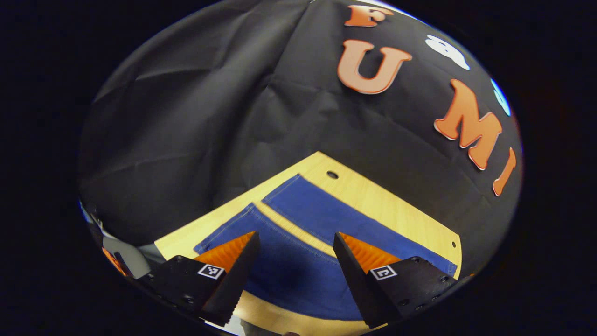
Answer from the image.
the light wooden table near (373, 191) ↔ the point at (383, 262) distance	0.630 meters
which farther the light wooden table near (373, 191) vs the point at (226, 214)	the light wooden table near (373, 191)
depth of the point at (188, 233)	0.229 meters
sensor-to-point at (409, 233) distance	0.436 meters
